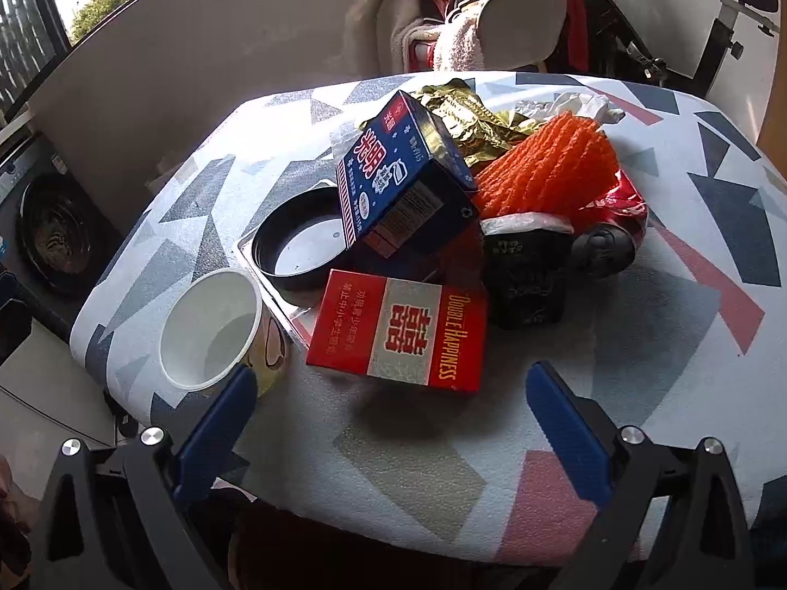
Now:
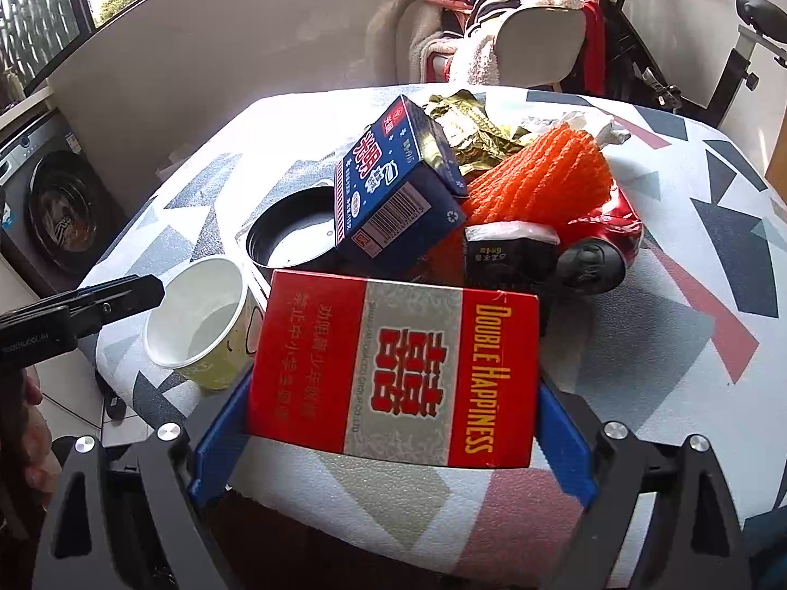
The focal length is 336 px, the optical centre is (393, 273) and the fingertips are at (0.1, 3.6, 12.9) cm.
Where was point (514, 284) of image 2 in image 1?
[531, 273]
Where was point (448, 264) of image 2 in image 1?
[464, 259]
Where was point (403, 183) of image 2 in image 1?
[413, 182]
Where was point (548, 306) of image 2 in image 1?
[564, 291]
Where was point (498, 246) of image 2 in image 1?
[514, 238]
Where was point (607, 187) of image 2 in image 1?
[613, 172]
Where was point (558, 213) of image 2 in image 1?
[569, 201]
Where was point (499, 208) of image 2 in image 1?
[511, 201]
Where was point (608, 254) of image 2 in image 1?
[617, 237]
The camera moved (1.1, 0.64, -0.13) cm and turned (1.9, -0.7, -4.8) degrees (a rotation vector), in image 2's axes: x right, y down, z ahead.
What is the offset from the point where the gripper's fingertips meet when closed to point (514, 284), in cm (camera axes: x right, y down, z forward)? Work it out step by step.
Same point in image 1: (531, 273)
Lens distortion: too large to triangulate
Depth by eye ≈ 16.2 cm
Right of the camera ≈ 6.1 cm
Down from the camera ≈ 0.5 cm
Offset = (right, down, depth) − fingertips = (6.1, 0.5, 16.2) − (0.1, 3.6, 12.9) = (6.0, -3.1, 3.3) cm
Between the fingers? no
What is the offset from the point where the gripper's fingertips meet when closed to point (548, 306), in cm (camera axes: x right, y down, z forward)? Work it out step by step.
Same point in image 1: (564, 291)
Lens distortion: too large to triangulate
Depth by eye ≈ 16.9 cm
Right of the camera ≈ 8.5 cm
Down from the camera ≈ 1.8 cm
Offset = (right, down, depth) − fingertips = (8.5, 1.8, 16.9) − (0.1, 3.6, 12.9) = (8.4, -1.8, 4.0) cm
Between the fingers? no
